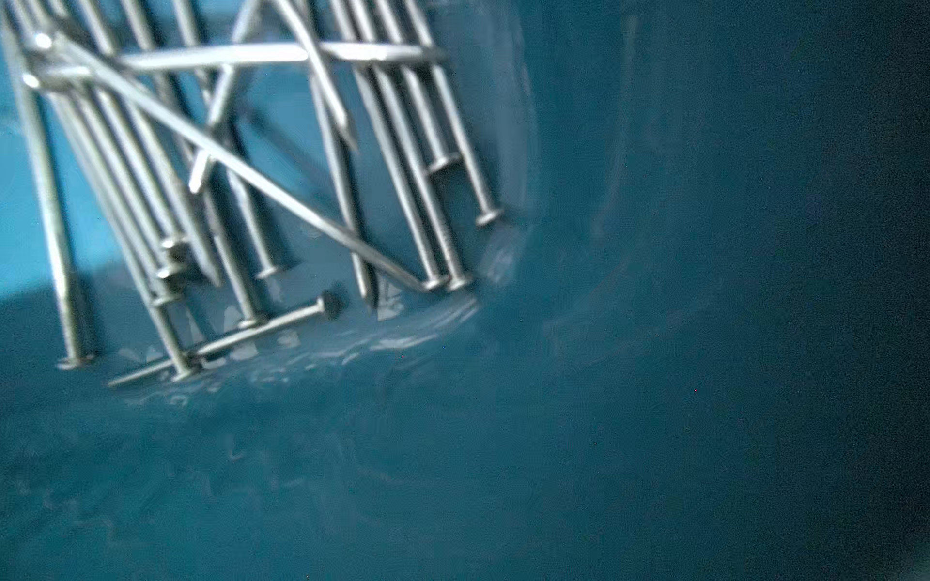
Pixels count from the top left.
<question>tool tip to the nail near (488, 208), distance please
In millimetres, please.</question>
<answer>74 millimetres</answer>
